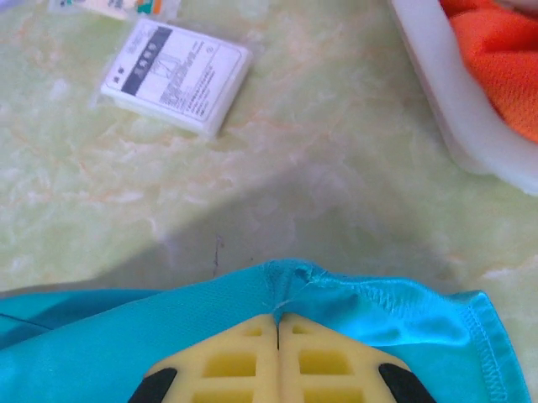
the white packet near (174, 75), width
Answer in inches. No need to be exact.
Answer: 3 inches.
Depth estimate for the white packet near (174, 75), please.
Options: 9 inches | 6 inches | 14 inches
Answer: 9 inches
